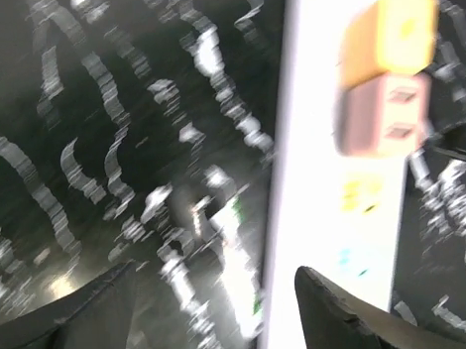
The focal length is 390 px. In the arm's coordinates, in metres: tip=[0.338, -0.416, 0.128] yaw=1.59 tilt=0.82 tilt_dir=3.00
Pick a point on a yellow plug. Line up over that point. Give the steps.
Yellow plug: at (390, 39)
Where the gripper would land: (189, 245)
Error right in the image ~ 0.092 m
Error up in the image ~ 0.111 m
Image right, in the arm's axes = (cos(yaw), sin(yaw)) = (cos(1.59), sin(1.59)) = (-0.019, 1.000)
Image up, in the arm's axes = (-sin(yaw), cos(yaw)) = (-1.000, -0.019)
Move = error right * image right + error up * image up = 0.092 * (-0.019, 1.000) + 0.111 * (-1.000, -0.019) = (-0.113, 0.090) m
Target = tip + move = (0.338, -0.416) + (-0.113, 0.090) = (0.225, -0.326) m
Distance to move = sqrt((-0.113)**2 + 0.090**2) = 0.144 m
Lined up to begin with (within 0.02 m)? 0.144 >= 0.02, so no
